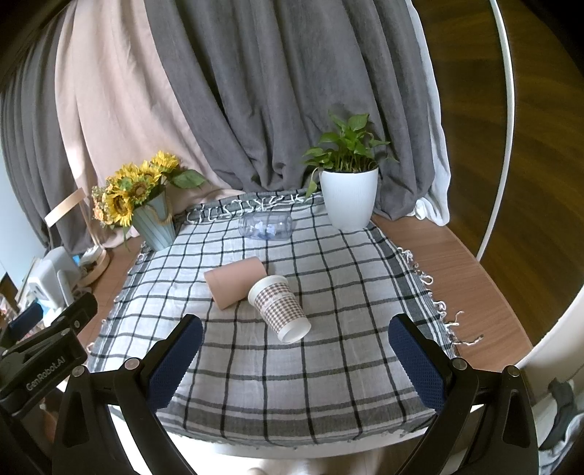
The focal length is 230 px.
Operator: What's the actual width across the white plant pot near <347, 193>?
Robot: I'd put it at 0.118 meters.
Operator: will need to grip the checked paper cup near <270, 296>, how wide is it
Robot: 0.058 meters
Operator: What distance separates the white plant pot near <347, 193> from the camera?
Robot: Looks like 0.467 meters.
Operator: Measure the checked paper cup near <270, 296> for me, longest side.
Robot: close to 0.108 meters
